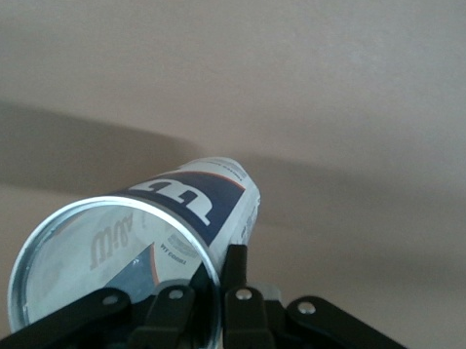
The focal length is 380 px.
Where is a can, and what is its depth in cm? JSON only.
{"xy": [138, 239], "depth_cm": 21.1}
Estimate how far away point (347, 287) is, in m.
0.476
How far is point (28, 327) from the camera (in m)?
0.104
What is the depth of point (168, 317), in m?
0.106
